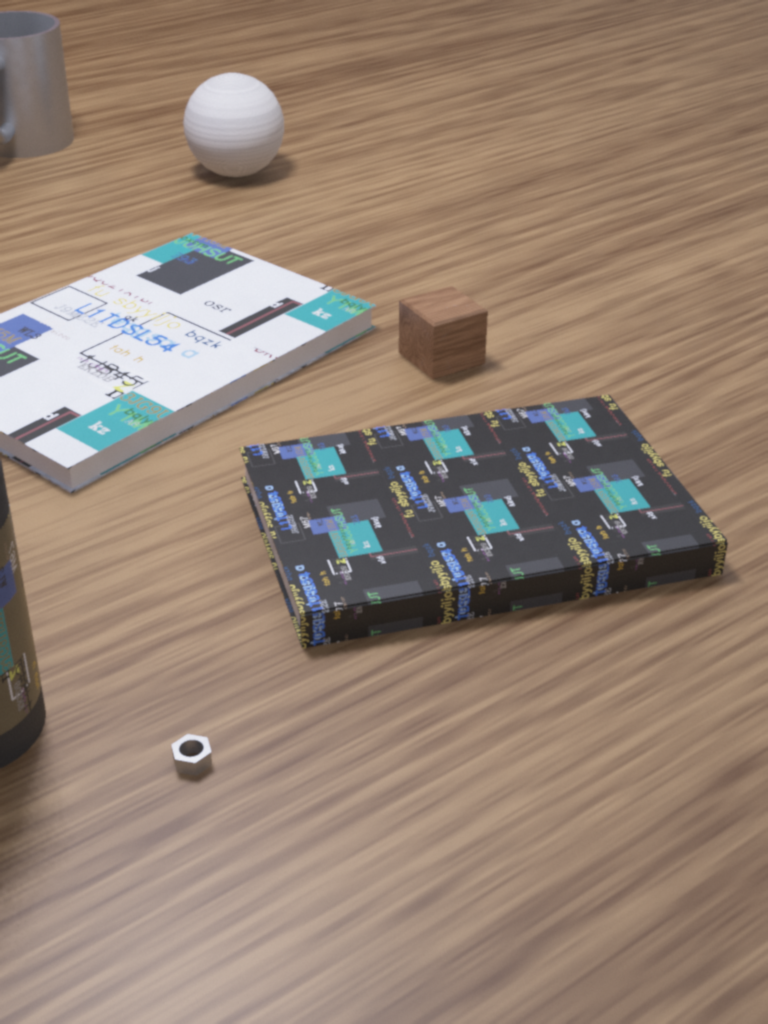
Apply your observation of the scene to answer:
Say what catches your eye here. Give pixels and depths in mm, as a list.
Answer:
- book (471, 518): 603 mm
- ball (233, 125): 913 mm

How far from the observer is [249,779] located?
0.50 m

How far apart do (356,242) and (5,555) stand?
1.493 ft

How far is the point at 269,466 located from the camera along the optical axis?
0.64 meters

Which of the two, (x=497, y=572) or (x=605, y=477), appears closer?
(x=497, y=572)

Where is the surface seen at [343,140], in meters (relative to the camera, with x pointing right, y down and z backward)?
(-0.029, -0.267, -1.017)

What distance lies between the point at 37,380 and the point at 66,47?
0.59 meters

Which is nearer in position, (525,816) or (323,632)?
(525,816)

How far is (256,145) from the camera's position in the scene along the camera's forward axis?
0.92m

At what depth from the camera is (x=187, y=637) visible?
56.4 cm

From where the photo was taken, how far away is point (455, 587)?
1.852 ft

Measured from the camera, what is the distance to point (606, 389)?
0.73 m

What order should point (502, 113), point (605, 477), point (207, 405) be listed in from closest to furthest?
1. point (605, 477)
2. point (207, 405)
3. point (502, 113)

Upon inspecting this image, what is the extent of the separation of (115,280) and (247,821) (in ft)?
1.33

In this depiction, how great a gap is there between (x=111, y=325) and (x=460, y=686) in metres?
0.32

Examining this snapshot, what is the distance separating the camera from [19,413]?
26.68 inches

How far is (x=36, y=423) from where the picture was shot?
0.67 meters

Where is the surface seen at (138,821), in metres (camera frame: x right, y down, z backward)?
(-0.084, 0.106, -0.485)
